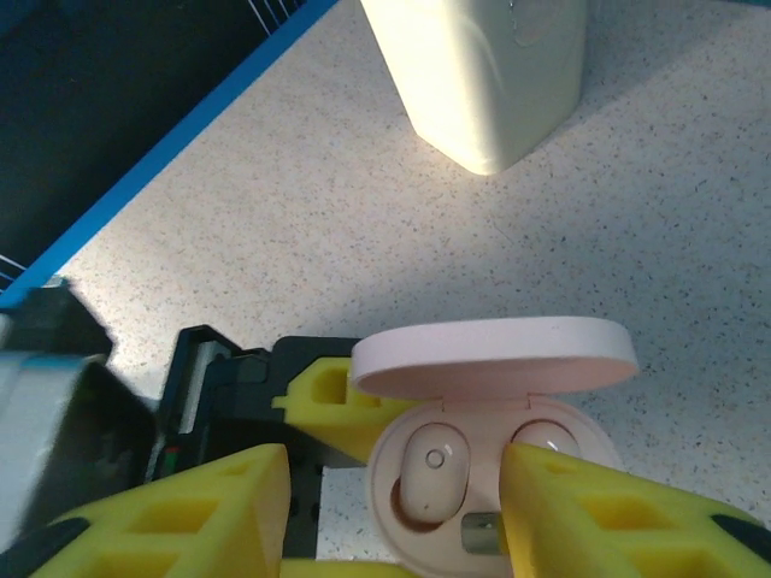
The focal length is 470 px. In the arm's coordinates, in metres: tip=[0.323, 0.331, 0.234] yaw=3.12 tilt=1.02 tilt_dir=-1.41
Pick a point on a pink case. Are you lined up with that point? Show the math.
Pink case: pixel (382, 473)
Where the gripper would land if lowered straight down: (414, 480)
Offset right in the picture ≈ -0.009 m
Offset up in the picture ≈ 0.003 m
Picture right, in the arm's axes = (cos(yaw), sin(yaw)) = (cos(3.12), sin(3.12)) = (-1.000, 0.022)
Picture up, in the arm's axes = (-sin(yaw), cos(yaw)) = (-0.022, -1.000)
Move = offset right · picture right + offset up · picture up = -0.009 · (-1.000, 0.022) + 0.003 · (-0.022, -1.000) = (0.009, -0.003) m
New position = tip + move = (0.323, 0.331) + (0.009, -0.003) = (0.332, 0.328) m
Length of the move = √(0.009² + (-0.003)²) = 0.009 m
Lined up (within 0.02 m)? 0.009 < 0.02, so yes
